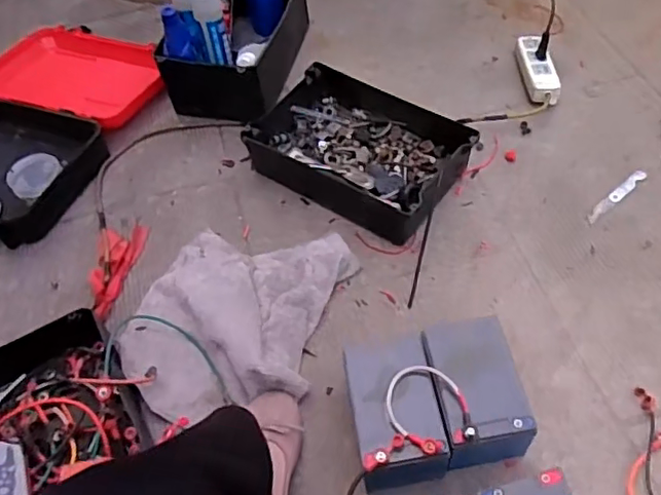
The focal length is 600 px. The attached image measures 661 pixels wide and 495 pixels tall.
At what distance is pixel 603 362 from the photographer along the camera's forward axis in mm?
791

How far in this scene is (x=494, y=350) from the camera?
711mm

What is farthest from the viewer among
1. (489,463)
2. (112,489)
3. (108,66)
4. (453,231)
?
(108,66)

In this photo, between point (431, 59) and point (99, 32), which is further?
point (99, 32)

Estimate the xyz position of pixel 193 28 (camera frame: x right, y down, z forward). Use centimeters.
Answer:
(-24.6, -39.7, 110.3)

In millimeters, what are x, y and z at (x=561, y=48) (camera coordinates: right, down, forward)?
(465, -400, 1190)

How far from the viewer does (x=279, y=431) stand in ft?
2.418

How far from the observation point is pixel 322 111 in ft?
3.587

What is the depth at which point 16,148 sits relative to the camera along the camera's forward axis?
117.0cm

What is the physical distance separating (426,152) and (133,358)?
1.861 feet

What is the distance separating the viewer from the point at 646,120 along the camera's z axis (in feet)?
3.423

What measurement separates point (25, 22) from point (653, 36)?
1421mm

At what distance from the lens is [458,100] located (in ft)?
3.706

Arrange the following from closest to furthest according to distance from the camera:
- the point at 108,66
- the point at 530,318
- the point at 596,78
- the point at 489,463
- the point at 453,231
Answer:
the point at 489,463 → the point at 530,318 → the point at 453,231 → the point at 596,78 → the point at 108,66

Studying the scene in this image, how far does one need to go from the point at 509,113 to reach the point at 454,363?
569mm

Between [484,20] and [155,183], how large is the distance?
0.768 metres

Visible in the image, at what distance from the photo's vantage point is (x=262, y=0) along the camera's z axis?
3.953 ft

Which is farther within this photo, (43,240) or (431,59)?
(431,59)

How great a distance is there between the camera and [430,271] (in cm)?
91.0

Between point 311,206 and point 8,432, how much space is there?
20.75 inches

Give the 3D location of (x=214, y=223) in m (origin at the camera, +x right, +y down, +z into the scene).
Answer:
(-0.189, -0.039, 0.996)

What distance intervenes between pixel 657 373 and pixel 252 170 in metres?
0.702
